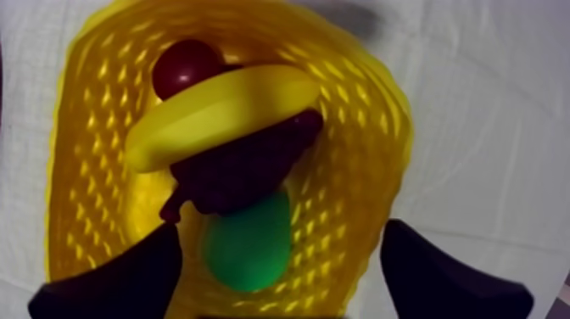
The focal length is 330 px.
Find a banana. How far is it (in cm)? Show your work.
Position in the image: (226, 110)
Edges: (204, 81), (228, 140)
Size in pixels = √((228 − 204)² + (140 − 81)²) = 64 px
Physical size ≈ 3.7 cm
Depth = focal length × physical size / size in pixels = 330 × 3.7 / 64 = 19.1 cm
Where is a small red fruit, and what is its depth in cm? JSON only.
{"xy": [187, 66], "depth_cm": 18.5}
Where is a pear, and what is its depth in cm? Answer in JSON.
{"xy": [249, 243], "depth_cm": 21.5}
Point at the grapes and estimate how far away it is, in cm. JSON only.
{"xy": [241, 170], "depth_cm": 20.0}
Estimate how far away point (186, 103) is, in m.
0.175
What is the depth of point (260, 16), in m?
0.150
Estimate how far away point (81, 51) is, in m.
0.118
